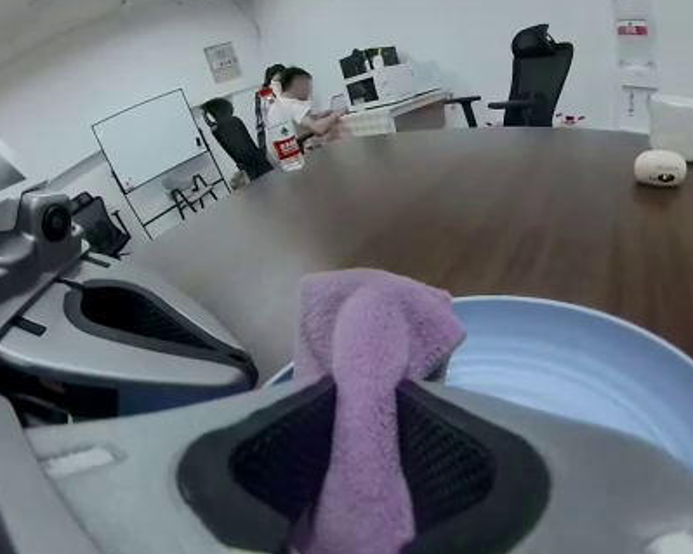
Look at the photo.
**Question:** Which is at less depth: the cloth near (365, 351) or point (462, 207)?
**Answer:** The cloth near (365, 351)

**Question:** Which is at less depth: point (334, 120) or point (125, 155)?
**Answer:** Point (334, 120)

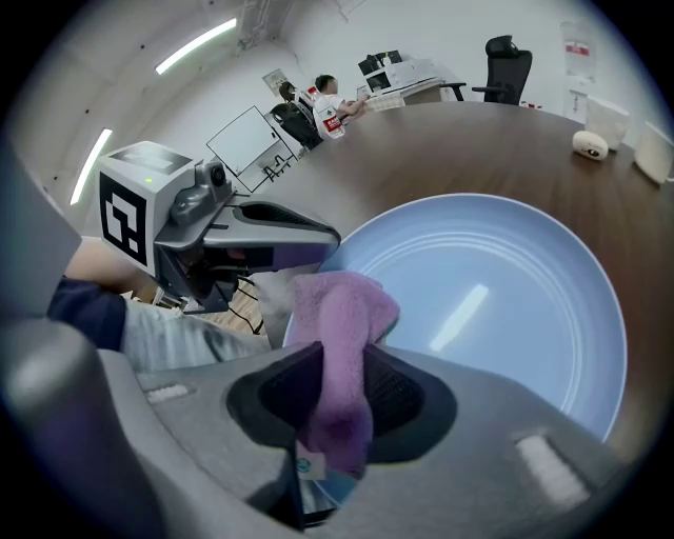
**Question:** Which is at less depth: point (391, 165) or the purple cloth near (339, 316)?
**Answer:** The purple cloth near (339, 316)

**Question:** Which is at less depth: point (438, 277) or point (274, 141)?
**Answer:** Point (438, 277)

